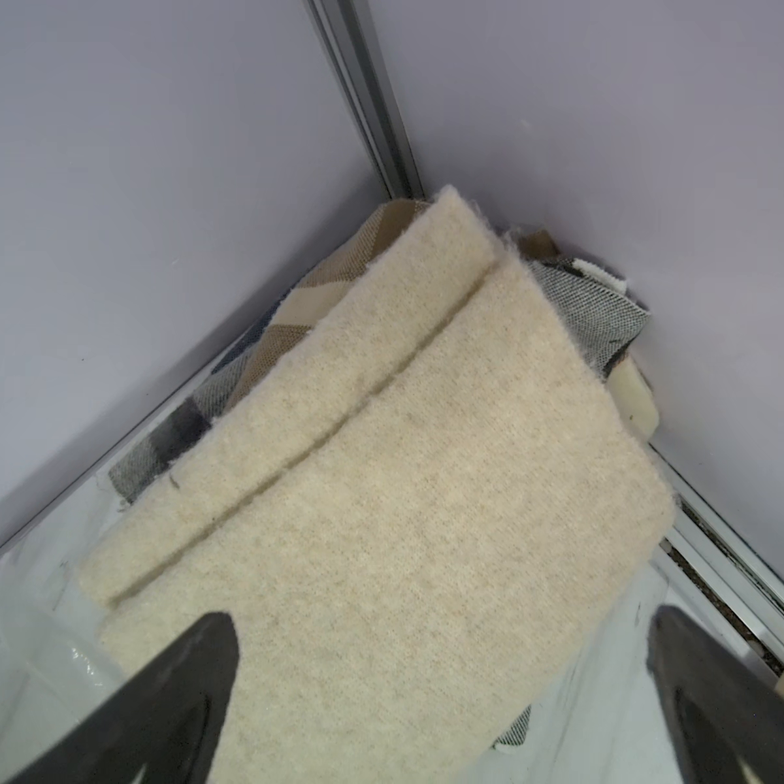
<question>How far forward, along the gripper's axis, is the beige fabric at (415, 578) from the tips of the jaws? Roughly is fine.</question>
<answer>Roughly 0.09 m</answer>
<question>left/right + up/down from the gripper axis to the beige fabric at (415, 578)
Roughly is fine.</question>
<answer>Left 0.01 m; down 0.09 m</answer>
